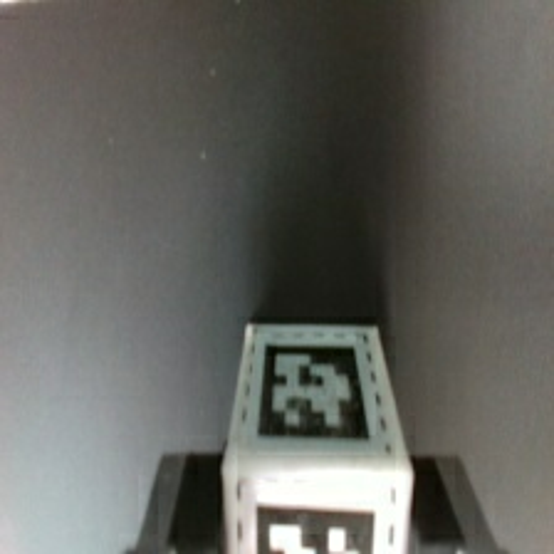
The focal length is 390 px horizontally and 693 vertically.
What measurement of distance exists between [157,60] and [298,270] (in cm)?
4.0

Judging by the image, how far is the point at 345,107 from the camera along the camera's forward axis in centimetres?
8.4

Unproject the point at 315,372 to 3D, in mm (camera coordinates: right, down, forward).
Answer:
(7, 11, 75)

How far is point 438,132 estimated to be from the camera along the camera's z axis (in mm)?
83

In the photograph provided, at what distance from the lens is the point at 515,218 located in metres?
0.086

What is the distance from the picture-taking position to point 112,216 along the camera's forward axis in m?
0.089

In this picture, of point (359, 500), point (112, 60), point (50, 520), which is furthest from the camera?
point (50, 520)

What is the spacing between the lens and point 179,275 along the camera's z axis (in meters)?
0.091

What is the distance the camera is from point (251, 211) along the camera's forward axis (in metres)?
0.088

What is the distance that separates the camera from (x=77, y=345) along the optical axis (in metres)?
0.095

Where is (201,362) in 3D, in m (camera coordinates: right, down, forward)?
(-0.019, 0.012, 0.095)

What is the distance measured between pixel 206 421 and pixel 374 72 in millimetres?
61

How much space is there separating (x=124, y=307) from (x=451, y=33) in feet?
0.261

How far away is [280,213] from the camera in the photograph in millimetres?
88

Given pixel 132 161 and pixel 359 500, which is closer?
pixel 359 500

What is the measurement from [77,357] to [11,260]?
1.9 centimetres

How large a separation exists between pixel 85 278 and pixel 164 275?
0.019m

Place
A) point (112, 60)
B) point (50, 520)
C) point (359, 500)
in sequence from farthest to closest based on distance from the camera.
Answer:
point (50, 520) > point (112, 60) > point (359, 500)

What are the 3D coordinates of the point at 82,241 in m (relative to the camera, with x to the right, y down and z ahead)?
(-0.046, -0.004, 0.090)

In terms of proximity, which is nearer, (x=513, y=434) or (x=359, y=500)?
(x=359, y=500)

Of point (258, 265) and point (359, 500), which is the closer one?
point (359, 500)

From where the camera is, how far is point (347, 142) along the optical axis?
0.085 m
